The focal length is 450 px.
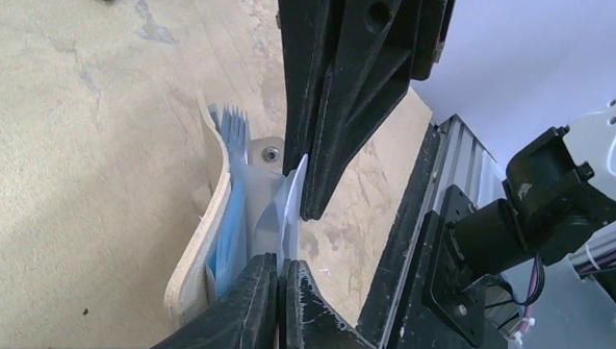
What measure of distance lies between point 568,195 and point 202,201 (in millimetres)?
277

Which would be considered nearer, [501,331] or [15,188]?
[15,188]

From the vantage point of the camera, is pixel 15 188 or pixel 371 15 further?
pixel 15 188

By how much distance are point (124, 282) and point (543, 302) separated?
0.503 m

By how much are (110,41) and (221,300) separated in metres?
0.250

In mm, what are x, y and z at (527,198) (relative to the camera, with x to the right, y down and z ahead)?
(183, 20, 376)

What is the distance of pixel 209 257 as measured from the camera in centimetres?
12.3

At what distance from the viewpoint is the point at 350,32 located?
0.154m

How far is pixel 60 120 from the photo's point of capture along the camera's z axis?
23.8 cm

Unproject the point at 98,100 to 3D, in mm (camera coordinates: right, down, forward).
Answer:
(-123, -43, 262)

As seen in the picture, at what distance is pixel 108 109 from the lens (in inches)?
10.35

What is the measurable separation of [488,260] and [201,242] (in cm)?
36.0

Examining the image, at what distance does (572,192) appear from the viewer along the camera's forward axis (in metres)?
0.346

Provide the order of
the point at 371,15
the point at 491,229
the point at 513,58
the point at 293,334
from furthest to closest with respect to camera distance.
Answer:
the point at 513,58 > the point at 491,229 > the point at 371,15 > the point at 293,334

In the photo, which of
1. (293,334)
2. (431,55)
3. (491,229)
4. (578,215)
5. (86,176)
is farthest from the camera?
(491,229)

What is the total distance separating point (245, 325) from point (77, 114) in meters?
0.209

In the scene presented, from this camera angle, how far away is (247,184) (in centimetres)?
15.5

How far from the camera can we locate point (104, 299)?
20.3cm

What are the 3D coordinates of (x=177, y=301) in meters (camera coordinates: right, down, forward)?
(-0.032, 0.031, 0.107)

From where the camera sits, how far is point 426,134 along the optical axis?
58.5 cm

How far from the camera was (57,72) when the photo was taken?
9.97 inches

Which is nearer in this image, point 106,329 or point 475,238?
point 106,329

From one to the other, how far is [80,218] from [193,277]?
131 millimetres
